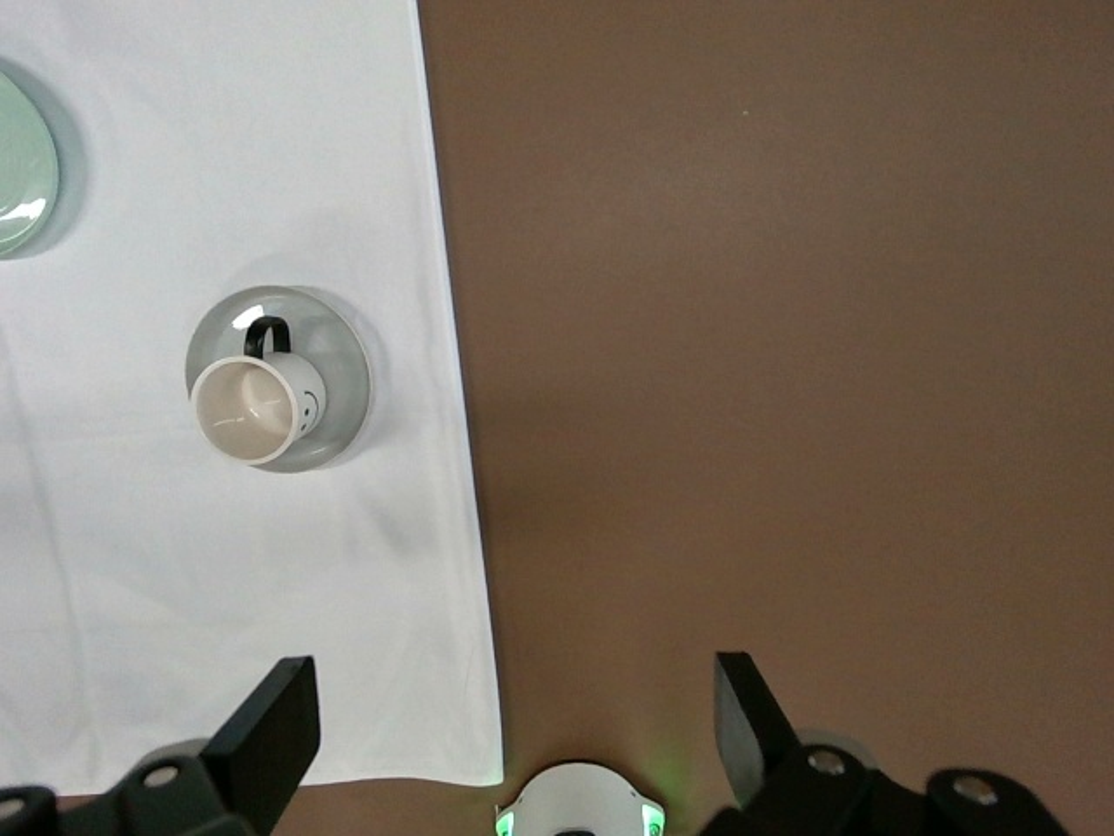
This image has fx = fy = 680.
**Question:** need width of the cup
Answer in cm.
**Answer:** 11.0 centimetres

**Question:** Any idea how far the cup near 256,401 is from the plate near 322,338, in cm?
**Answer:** 8.5 centimetres

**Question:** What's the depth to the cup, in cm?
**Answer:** 62.7 centimetres

